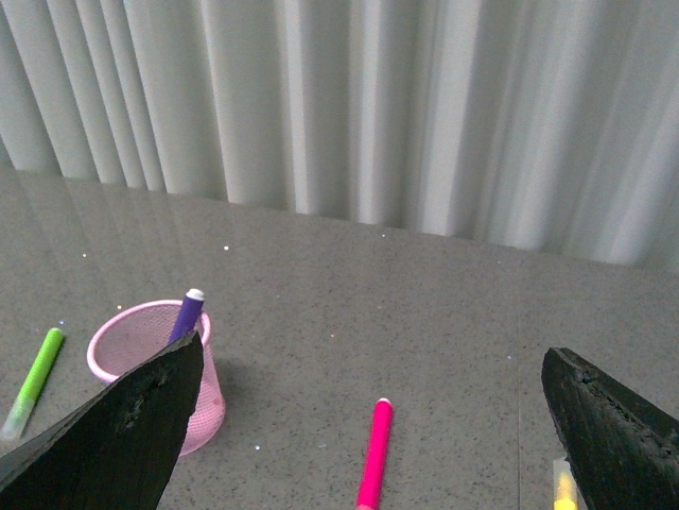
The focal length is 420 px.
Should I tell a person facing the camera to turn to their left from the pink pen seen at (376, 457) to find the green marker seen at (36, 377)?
No

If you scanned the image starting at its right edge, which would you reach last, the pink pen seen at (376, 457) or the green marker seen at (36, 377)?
The green marker

